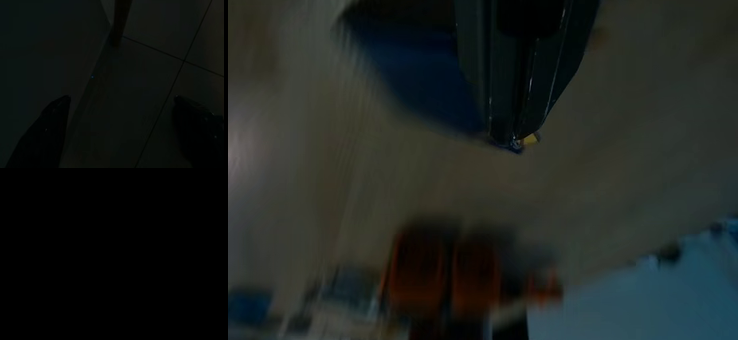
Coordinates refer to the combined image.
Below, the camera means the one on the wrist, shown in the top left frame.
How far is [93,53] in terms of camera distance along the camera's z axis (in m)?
0.584

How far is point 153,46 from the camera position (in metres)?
0.666

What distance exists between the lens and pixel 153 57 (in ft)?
2.183

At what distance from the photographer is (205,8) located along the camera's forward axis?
64.8cm

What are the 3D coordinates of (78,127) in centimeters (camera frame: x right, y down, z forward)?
(-13.3, 17.4, 69.8)

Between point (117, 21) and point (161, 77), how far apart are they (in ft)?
0.893

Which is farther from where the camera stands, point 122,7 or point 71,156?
point 71,156

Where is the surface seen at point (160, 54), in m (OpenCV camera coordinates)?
(0.184, -0.111, 0.662)

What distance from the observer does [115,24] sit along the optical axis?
1.766 feet

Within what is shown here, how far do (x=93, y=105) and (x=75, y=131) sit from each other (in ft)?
0.423

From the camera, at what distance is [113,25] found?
21.90 inches

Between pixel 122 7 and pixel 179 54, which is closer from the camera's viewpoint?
pixel 122 7

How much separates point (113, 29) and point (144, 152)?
0.460 metres

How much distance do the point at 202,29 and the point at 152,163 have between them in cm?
53.0

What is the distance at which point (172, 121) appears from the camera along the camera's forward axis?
63.8 cm

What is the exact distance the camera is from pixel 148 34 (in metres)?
0.672

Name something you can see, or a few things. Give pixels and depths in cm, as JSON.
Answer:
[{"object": "table leg", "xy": [123, 5], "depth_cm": 43.4}]
